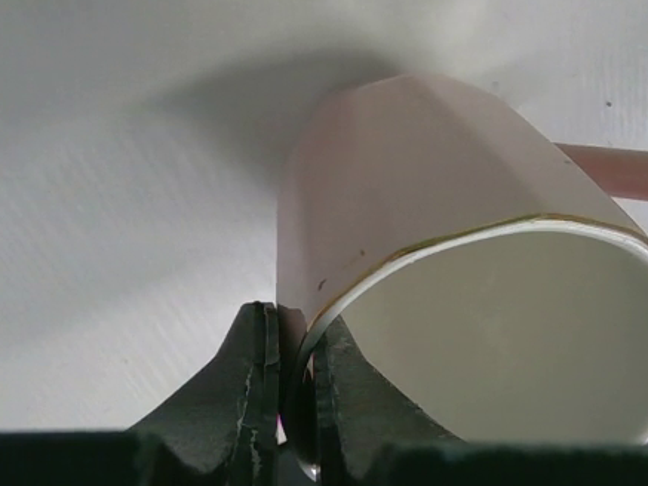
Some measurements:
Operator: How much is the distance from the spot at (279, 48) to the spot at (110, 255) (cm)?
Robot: The distance is about 8.7 cm.
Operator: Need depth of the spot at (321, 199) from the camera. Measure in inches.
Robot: It's 5.5 in away.
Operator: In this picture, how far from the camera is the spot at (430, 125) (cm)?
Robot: Depth: 14.9 cm.
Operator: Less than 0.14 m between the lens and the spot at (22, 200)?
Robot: No
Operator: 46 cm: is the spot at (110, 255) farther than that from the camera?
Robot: No
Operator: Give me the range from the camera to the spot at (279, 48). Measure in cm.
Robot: Estimated at 19.3 cm.
